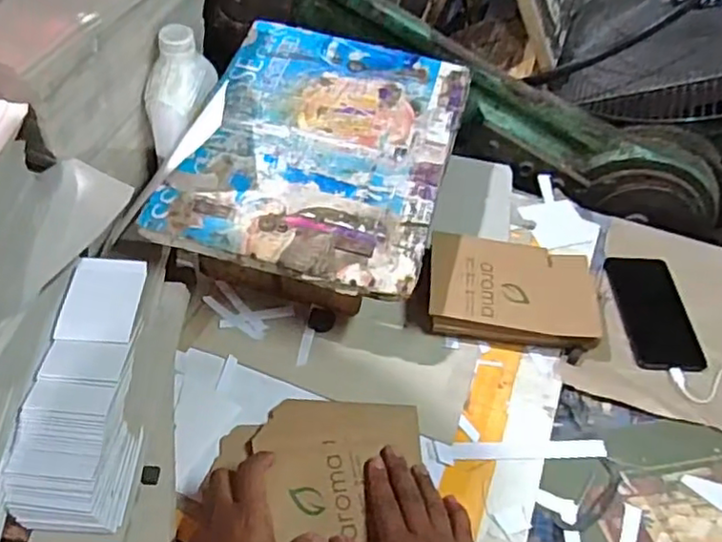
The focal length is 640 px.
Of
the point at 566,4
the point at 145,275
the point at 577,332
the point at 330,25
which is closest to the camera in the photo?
the point at 145,275

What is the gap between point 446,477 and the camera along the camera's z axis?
2.084 ft

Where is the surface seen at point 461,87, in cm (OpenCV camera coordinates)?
(12.4, -23.6, 87.4)

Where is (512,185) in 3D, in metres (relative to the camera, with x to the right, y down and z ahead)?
(0.213, -0.120, 0.971)

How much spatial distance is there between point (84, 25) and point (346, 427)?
465 mm

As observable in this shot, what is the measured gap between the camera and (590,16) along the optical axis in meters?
1.149

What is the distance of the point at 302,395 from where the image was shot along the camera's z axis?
0.675 metres

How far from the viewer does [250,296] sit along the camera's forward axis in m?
0.753

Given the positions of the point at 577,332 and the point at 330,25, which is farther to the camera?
the point at 330,25

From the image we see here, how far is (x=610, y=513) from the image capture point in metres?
0.644

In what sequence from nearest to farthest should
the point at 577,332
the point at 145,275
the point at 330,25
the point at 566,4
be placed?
the point at 145,275
the point at 577,332
the point at 330,25
the point at 566,4

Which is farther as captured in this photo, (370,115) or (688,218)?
(688,218)

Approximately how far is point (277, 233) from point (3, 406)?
31.7 centimetres

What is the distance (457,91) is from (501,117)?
13.4cm

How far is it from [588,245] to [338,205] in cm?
37.6

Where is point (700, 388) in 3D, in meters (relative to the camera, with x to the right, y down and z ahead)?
(0.377, 0.135, 0.766)

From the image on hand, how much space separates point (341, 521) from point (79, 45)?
0.509 m

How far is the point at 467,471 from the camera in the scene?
64.4 centimetres

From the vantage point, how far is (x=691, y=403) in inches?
29.74

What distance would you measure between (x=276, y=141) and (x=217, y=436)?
35.3cm

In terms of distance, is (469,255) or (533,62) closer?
(469,255)

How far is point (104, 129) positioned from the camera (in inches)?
27.47

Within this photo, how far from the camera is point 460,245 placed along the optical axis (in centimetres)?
80.1
